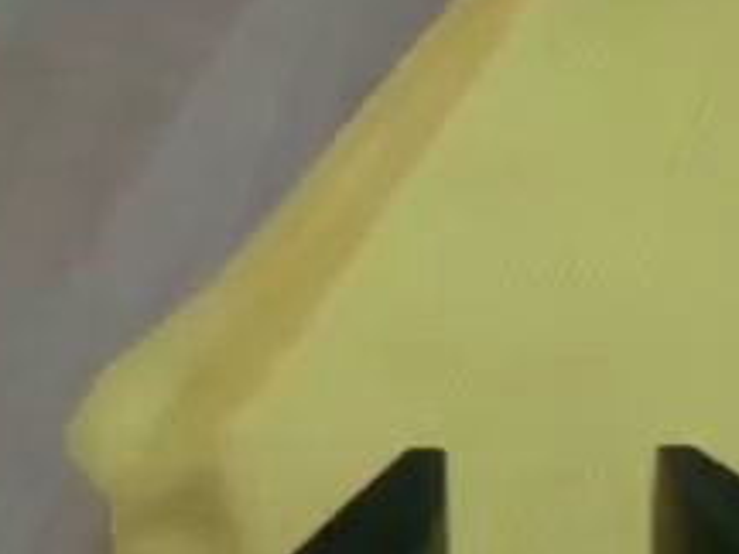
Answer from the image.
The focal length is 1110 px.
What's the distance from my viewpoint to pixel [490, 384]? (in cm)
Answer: approximately 19 cm
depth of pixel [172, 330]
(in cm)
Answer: approximately 19 cm
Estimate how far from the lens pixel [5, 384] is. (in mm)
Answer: approximately 184 mm
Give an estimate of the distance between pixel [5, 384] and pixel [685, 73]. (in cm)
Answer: approximately 16 cm
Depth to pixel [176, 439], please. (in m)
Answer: approximately 0.17 m
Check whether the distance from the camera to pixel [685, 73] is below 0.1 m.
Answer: no
